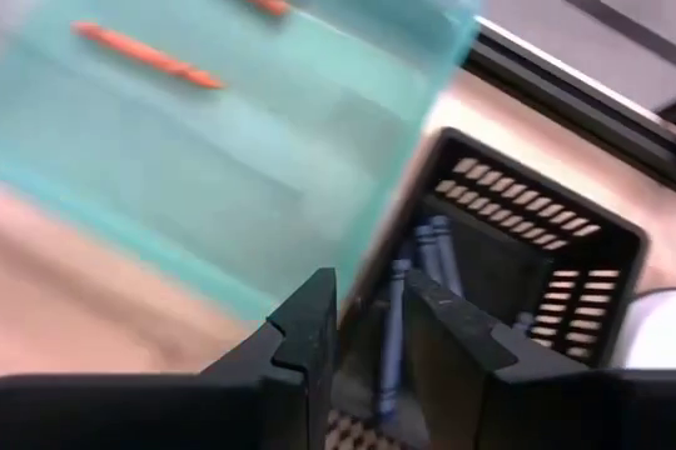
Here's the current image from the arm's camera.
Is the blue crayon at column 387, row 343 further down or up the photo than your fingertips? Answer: Down
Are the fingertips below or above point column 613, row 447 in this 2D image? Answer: Above
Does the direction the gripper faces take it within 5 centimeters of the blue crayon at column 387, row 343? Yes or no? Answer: No
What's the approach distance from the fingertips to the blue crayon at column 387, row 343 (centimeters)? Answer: 8.2
